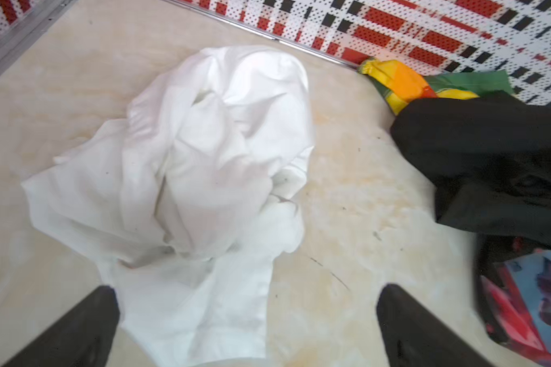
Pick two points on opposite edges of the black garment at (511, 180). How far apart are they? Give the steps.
Real span ≈ 16.0 cm
Edges: (501, 235), (527, 105)
Span in the image = √((527 - 501)² + (235 - 105)²) = 133 px
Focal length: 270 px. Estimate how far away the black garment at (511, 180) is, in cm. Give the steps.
Distance from the camera = focal length × real span / span in the image = 270 × 16.0 / 133 = 32.5 cm
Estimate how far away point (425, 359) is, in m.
0.069
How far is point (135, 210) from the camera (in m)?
0.194
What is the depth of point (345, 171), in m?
0.351
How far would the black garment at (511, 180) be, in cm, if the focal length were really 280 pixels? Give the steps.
Distance from the camera = focal length × real span / span in the image = 280 × 16.0 / 133 = 33.7 cm
